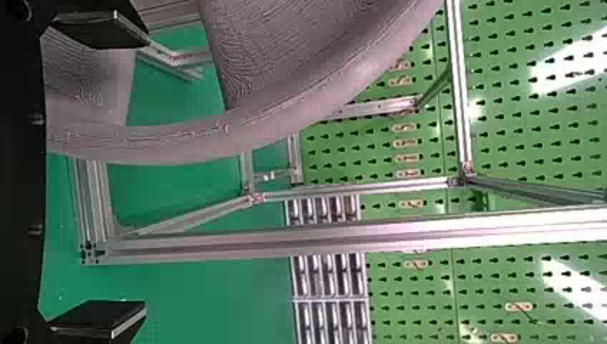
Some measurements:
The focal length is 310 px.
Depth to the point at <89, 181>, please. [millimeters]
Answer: approx. 262 millimeters
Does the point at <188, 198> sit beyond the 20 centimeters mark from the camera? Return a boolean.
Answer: true
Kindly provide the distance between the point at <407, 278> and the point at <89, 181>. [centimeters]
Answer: approx. 98.6 centimeters
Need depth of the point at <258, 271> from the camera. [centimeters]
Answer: approx. 68.4 centimeters
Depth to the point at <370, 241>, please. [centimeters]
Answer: approx. 21.9 centimeters
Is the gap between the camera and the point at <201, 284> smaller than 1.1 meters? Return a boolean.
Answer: true
